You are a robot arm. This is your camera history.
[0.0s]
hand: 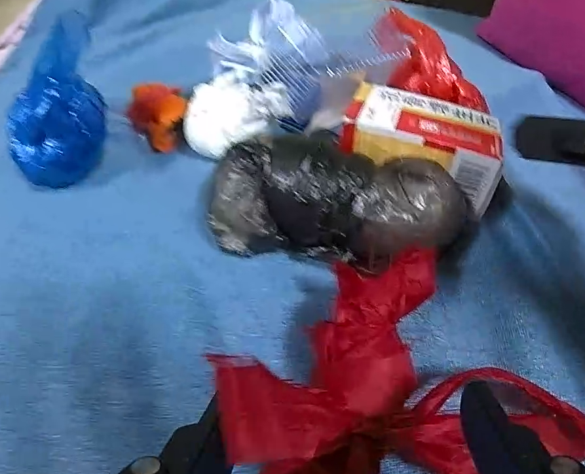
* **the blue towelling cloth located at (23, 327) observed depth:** 15.8 centimeters
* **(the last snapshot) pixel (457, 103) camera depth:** 20.0 centimeters
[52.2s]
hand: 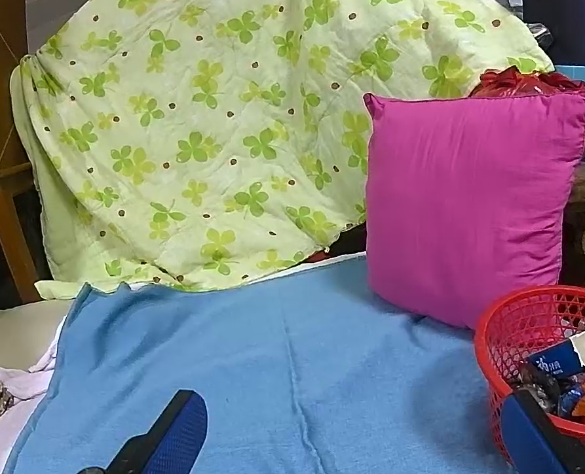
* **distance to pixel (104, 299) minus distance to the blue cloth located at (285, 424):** 33.2 centimeters
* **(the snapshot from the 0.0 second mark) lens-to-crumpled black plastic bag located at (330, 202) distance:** 15.7 centimeters
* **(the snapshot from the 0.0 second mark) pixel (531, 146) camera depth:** 12.7 centimeters
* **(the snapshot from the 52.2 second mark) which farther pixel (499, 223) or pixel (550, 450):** Pixel (499, 223)
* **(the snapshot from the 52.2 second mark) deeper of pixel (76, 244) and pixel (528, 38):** Pixel (76, 244)
